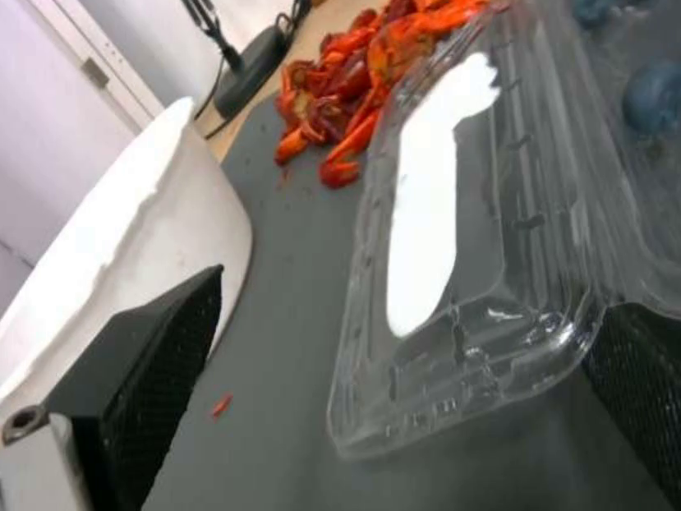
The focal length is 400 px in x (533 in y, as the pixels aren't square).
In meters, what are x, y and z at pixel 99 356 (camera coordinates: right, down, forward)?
(-0.048, 0.015, 0.080)

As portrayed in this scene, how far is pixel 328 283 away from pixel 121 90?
2.509ft

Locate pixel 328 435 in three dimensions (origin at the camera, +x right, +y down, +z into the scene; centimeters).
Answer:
(-0.5, 6.4, 18.7)

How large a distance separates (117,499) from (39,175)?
0.934m

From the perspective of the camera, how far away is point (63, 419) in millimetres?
65

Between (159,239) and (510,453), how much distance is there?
0.218 meters

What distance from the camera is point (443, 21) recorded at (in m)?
0.273

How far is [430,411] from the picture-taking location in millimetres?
155

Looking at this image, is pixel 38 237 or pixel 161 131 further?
pixel 38 237

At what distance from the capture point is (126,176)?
0.403m

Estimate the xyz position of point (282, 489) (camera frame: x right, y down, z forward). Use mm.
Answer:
(-28, 84, 189)

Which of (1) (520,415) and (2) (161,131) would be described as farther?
(2) (161,131)

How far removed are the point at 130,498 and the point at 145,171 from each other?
37.3 cm

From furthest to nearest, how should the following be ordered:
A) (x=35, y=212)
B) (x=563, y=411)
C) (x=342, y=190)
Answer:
(x=35, y=212)
(x=342, y=190)
(x=563, y=411)

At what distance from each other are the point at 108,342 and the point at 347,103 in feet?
0.936

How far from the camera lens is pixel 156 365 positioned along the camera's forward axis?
0.268ft

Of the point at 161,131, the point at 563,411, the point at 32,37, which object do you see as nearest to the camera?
the point at 563,411

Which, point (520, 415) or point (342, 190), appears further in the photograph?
point (342, 190)

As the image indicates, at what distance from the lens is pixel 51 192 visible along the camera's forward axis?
0.820 m

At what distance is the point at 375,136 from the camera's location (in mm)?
285

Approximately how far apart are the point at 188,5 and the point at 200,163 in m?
0.448

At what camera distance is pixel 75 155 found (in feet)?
2.570

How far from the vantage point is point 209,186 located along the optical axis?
294mm
